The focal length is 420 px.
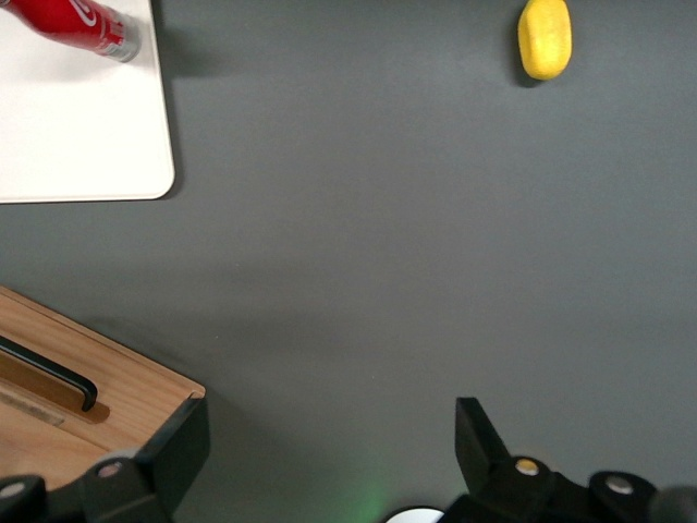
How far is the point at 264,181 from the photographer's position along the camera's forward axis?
0.523 meters

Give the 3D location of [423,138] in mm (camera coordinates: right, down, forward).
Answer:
(84, -148, 504)

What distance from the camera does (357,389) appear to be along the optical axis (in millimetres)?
598

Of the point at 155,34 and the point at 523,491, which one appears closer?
the point at 523,491

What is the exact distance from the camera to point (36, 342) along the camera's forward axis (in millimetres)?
513

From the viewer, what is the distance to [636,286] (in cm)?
54.4

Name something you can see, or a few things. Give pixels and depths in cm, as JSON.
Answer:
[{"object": "tray", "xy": [75, 142], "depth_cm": 51.6}]

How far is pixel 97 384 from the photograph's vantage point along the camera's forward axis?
1.663ft

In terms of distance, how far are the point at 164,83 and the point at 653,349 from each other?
721 mm

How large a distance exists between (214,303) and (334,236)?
0.190 metres

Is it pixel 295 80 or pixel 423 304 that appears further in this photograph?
pixel 423 304

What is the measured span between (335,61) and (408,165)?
0.481ft

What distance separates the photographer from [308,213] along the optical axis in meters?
0.532

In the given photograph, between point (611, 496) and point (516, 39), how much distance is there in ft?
1.665

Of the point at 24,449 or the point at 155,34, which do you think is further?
the point at 155,34

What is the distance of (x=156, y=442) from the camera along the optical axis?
0.362 ft

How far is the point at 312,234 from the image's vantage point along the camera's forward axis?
0.539m

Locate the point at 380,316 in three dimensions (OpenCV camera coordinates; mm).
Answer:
(36, 73, 566)
